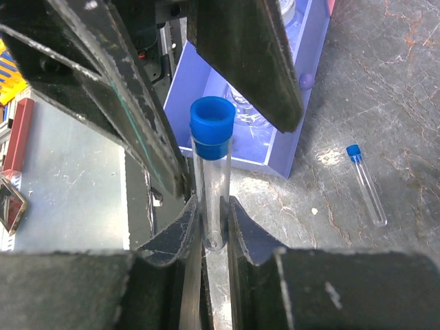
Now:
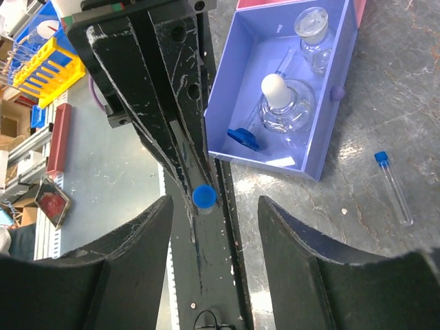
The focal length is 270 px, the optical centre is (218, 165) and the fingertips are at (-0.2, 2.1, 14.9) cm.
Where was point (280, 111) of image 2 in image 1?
[245, 99]
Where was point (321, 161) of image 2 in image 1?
[290, 157]
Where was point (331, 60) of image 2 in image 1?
[297, 44]
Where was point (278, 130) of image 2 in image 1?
[245, 123]
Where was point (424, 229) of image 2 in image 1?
[399, 230]
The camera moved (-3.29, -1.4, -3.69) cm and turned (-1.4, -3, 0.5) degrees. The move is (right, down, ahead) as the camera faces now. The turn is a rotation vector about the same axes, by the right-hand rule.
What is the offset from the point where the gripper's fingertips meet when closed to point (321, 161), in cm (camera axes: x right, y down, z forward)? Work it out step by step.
Match in image 1: (290, 157)
Lens distortion: small
With the camera's turn undone = (290, 157) rotated by (1.4, 3, -0.5) degrees = (305, 150)
Parallax in x = 305 − 321 = -16 px
Pixels from centre = 305 − 218 = 87 px
Depth = (focal length × move right − pixels from centre × move ahead) ÷ parallax = (270 × (-3.29) − 87 × (-3.69)) ÷ (-16) = (-888.3 − (-321.03)) ÷ (-16) = -567.27 ÷ (-16) = 35.5 cm
Right of the camera = (x − centre x) × depth ÷ focal length = (321 − 218) × 35.5 ÷ 270 = 13.5 cm
Down from the camera = (y − centre y) × depth ÷ focal length = (161 − 165) × 35.5 ÷ 270 = -0.5 cm
Offset = (right, down, depth) − fingertips = (13.5, -0.5, 35.5) − (-0.2, 2.1, 14.9) = (13.7, -2.6, 20.6) cm
Would closing now pinch that exact spot? no
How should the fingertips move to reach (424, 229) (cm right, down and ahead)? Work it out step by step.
Match in image 1: (399, 230)
Lens distortion: small
With the camera's turn undone = (399, 230) rotated by (1.4, 3, -0.5) degrees = (420, 224)
Parallax in y = 224 − 229 = -5 px, too small to triangulate
Depth by eye ≈ 28.9 cm
Right of the camera ≈ 22.4 cm
Down from the camera ≈ 7.0 cm
Offset = (right, down, depth) − fingertips = (22.4, 7.0, 28.9) − (-0.2, 2.1, 14.9) = (22.6, 4.9, 14.0) cm
Would closing now pinch that exact spot? no
